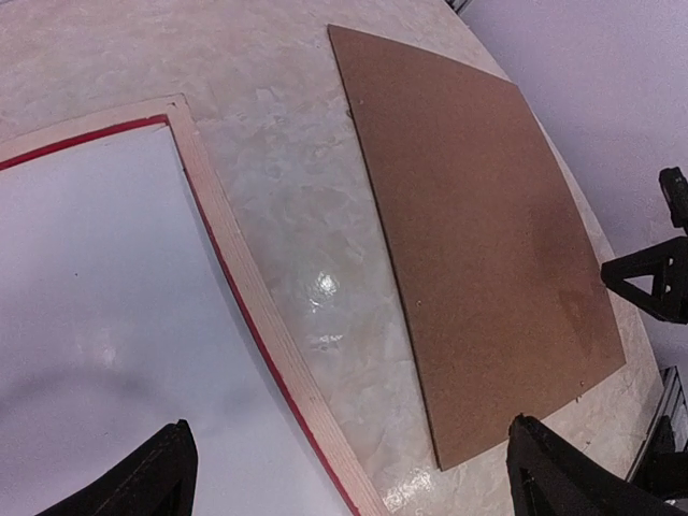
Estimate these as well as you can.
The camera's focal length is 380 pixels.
Relative to the camera, pixel <467, 206> sits at a depth of three hundred twenty-one millimetres.
Relative to the camera, pixel <225, 500> sits at a depth of one hundred sixty-one millimetres.
Relative to the camera, pixel <198, 374> sits at a depth of one hundred eighty-one millimetres.
Relative to the camera, pixel <345, 314> sits at a depth of two hundred thirty-four millimetres.
Relative to the camera, pixel <489, 348> sits at a depth of two hundred seventy-three millimetres.
Relative to the camera, pixel <310, 488> sits at a depth of one hundred eighty-one millimetres.
The Euclidean distance from pixel <345, 483> to pixel <345, 314> measures one hundred two millimetres.
Measured in 3D, the distance from pixel <489, 348> to pixel <225, 500> is two hundred thirteen millimetres.
